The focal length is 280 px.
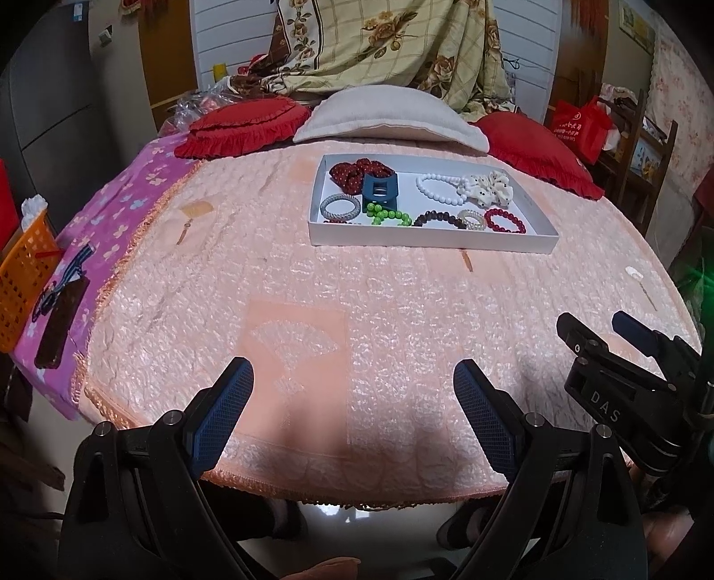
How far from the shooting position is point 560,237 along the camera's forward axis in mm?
340

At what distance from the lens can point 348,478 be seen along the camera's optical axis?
15.9cm

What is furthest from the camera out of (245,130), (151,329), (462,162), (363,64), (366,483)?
(363,64)

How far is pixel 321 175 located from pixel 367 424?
0.347 meters

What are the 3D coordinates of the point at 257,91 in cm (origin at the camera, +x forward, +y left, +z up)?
(76.1, 35.0, 73.2)

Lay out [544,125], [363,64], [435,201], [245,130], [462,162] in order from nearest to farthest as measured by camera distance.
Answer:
[435,201]
[462,162]
[245,130]
[363,64]
[544,125]

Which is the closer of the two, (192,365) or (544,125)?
(192,365)

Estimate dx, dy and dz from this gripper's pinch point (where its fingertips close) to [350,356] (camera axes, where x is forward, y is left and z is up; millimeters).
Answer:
(91, 2, -18)

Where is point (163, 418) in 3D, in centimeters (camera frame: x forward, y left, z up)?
(6.6, 6.1, -4.0)

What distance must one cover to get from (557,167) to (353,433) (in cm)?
68.9

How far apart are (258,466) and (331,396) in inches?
3.12

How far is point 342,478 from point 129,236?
0.470m

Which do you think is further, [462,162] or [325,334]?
[462,162]

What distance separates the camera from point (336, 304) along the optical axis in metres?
0.257

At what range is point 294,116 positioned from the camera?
0.520m

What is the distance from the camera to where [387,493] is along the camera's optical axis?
0.153 meters

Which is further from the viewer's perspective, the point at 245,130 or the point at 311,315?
the point at 245,130

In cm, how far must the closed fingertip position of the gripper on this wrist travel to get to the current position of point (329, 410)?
8.3

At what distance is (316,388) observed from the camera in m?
0.203

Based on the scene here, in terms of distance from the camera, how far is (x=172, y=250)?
31.2 centimetres

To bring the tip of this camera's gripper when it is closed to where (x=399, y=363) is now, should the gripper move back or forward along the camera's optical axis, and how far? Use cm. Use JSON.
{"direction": "forward", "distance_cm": 8.8}

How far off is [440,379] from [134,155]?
1933mm

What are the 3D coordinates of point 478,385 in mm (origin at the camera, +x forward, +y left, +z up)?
(89, -46, -34)

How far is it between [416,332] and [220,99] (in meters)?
1.078

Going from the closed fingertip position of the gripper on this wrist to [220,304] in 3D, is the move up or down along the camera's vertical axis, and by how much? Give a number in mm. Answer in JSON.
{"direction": "up", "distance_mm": 23}

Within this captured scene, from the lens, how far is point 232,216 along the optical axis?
35.5cm

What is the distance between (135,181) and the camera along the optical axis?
19.58 inches
